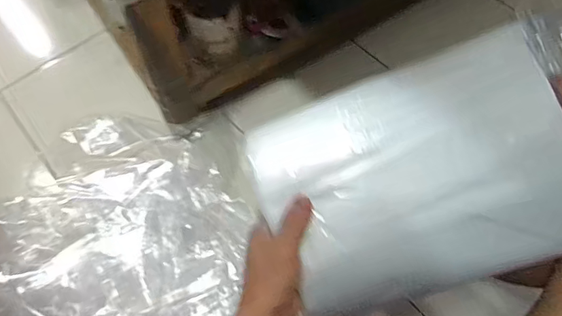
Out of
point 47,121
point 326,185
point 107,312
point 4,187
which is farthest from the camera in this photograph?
point 47,121

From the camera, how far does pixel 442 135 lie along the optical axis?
43.8 cm

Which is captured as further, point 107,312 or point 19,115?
point 19,115

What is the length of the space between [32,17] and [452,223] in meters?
0.934

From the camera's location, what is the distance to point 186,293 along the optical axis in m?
0.678

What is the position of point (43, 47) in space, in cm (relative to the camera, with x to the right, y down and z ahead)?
(-49.3, -22.9, 93.7)

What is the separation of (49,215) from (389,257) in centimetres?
51.1

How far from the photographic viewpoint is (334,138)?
439 mm

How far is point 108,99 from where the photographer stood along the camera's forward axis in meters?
0.865

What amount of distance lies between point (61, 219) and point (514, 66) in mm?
626

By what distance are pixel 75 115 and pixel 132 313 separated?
39.6 cm

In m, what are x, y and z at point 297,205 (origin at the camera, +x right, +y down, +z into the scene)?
(0.015, 0.044, 0.441)

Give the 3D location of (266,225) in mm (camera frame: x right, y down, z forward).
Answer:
(-14, 65, 451)

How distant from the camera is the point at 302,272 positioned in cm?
44.7

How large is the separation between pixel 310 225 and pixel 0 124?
66.6 cm

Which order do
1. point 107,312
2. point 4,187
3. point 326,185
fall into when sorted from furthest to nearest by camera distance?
point 4,187 > point 107,312 > point 326,185

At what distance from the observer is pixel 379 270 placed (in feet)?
1.487

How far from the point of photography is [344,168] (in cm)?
43.8

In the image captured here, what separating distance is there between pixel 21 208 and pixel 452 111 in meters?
0.620

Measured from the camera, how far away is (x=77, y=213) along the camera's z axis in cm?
69.8

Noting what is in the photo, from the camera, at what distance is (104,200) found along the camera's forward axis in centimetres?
70.3

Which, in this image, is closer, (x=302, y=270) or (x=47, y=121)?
(x=302, y=270)
